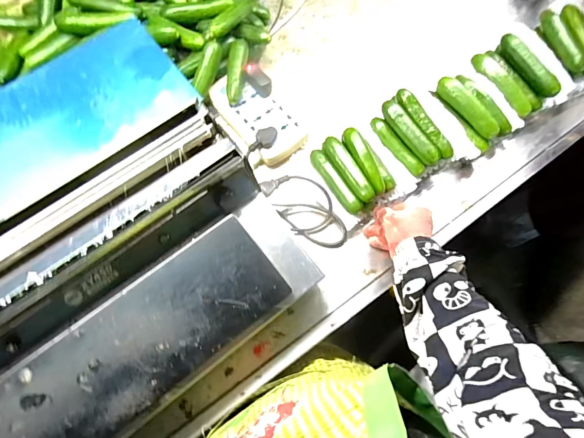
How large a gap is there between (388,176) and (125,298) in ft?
1.337

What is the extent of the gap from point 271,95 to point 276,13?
0.749ft

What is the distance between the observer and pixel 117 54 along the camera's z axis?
45.8 centimetres

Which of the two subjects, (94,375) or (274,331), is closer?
(94,375)

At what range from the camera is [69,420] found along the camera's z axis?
37.7 cm

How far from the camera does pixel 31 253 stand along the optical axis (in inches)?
15.08

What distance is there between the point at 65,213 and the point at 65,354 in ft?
0.523

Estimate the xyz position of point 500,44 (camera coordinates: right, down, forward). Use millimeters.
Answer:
(375, -313, 625)

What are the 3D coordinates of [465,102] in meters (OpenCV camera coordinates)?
(0.282, -0.190, 0.566)

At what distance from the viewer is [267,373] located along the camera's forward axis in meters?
0.483

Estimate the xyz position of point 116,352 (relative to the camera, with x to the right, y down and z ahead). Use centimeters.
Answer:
(-19.9, 15.2, 39.6)

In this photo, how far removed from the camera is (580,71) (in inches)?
24.29

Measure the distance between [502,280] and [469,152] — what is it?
3.154 feet

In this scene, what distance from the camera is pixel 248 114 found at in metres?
0.596

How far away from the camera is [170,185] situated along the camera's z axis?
40.1 centimetres

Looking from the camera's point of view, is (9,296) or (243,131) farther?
(243,131)

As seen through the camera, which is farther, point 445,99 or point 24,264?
point 445,99

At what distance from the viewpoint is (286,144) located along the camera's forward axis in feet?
1.945

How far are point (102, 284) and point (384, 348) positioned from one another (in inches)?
21.37

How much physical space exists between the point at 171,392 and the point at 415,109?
1.745 feet

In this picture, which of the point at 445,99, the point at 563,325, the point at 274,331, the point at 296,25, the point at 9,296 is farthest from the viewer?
the point at 563,325

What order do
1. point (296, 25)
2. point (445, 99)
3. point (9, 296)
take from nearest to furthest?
1. point (9, 296)
2. point (445, 99)
3. point (296, 25)

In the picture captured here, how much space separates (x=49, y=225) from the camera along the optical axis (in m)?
0.396
